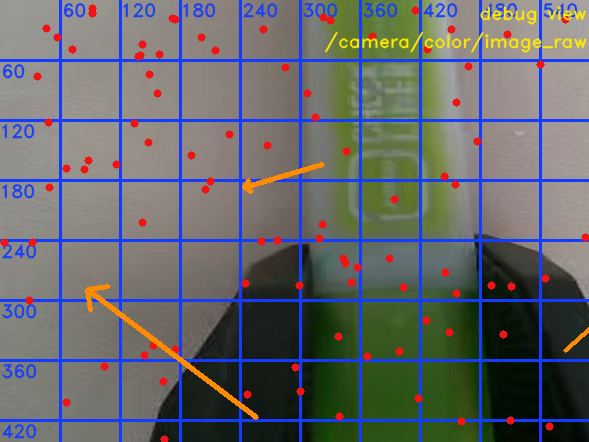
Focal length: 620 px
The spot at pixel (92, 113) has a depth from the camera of 11.6 cm.
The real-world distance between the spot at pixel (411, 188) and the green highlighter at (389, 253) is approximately 1.0 cm.
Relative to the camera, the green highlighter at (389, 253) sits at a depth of 8.5 cm.
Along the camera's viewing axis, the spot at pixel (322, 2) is 9.8 cm out.
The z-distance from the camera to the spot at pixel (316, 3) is 9.9 cm.
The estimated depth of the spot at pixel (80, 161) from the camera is 11.2 cm.
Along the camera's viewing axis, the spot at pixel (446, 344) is 8.0 cm out.
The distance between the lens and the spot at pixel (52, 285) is 10.3 cm.
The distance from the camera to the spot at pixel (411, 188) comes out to 8.7 cm.
